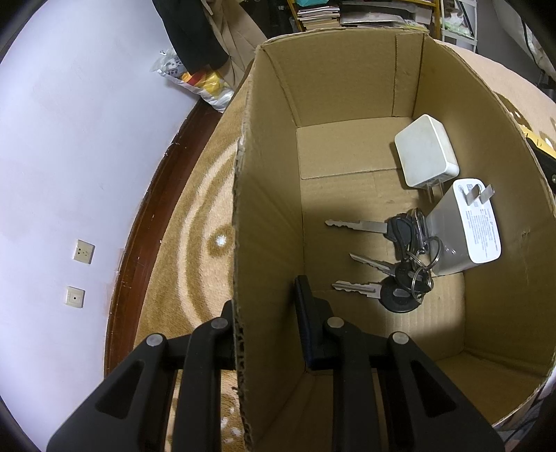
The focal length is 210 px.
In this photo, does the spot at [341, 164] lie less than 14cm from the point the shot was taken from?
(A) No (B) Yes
A
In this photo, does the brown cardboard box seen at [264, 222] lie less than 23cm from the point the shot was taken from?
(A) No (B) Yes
B
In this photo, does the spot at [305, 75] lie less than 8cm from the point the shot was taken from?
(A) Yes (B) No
B
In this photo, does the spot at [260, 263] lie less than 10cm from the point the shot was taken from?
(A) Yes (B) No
A
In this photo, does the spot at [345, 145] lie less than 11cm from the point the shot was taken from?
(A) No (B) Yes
A
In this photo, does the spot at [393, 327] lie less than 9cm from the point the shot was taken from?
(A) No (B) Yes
A
